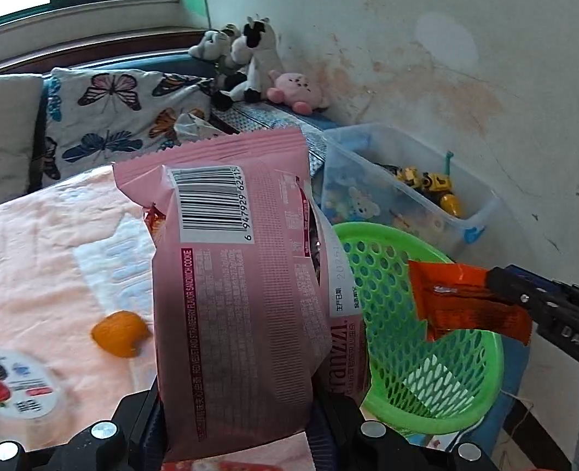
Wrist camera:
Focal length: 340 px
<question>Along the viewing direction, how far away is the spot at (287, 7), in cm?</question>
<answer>Depth: 107.8 centimeters.</answer>
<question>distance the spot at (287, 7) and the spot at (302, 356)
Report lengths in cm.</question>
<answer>Looks like 134.3 centimeters.</answer>
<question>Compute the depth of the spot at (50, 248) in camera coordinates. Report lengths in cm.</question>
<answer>It's 31.3 centimeters away.</answer>
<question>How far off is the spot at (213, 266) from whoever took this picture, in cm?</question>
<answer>8.5 centimeters from the camera.</answer>
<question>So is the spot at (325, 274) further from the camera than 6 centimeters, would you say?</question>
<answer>yes</answer>
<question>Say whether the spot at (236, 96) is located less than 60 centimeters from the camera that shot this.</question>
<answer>no</answer>
